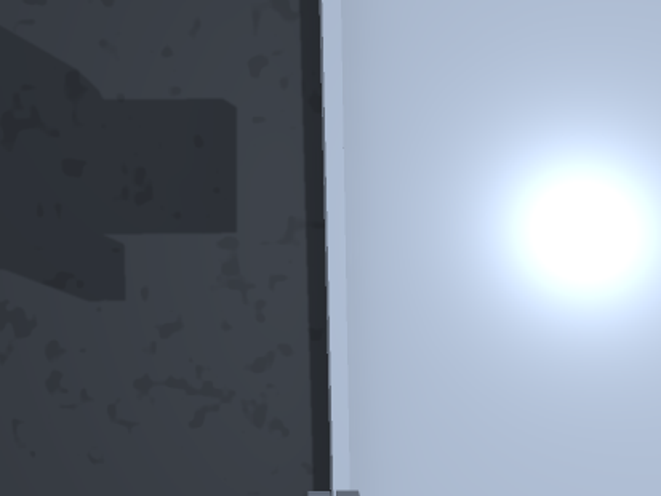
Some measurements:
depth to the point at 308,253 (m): 0.242
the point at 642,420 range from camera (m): 0.252
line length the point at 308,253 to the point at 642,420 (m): 0.092
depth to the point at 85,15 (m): 0.227
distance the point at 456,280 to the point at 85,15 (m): 0.104
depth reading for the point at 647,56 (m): 0.234
